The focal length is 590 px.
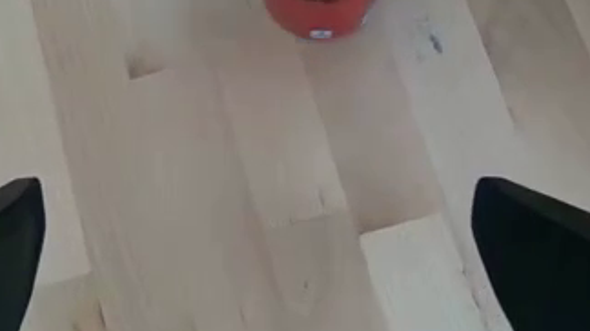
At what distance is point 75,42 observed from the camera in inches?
12.72

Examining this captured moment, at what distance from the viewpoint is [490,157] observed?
1.054 ft

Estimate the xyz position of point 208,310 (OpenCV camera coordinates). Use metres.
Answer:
(-0.046, 0.075, 0.315)

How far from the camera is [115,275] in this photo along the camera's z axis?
1.034 feet

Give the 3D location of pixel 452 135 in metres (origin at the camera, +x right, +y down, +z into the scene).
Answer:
(0.080, -0.017, 0.322)

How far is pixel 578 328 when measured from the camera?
92 mm

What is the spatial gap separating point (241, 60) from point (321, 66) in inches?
1.72

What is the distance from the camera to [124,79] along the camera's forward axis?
322 mm

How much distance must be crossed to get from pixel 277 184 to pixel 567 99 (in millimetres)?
154

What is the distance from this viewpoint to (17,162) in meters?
0.319

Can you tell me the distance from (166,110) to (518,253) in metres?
0.246

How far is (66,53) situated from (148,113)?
6.1 centimetres

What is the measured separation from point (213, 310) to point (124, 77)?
0.443 feet

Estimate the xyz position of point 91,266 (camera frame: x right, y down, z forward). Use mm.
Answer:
(-110, 55, 316)

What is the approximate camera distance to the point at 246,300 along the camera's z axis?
315mm

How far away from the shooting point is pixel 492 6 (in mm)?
326

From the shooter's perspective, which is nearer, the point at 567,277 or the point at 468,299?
the point at 567,277

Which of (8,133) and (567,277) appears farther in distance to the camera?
(8,133)

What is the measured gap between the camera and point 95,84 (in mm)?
322

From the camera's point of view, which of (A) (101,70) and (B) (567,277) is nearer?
(B) (567,277)
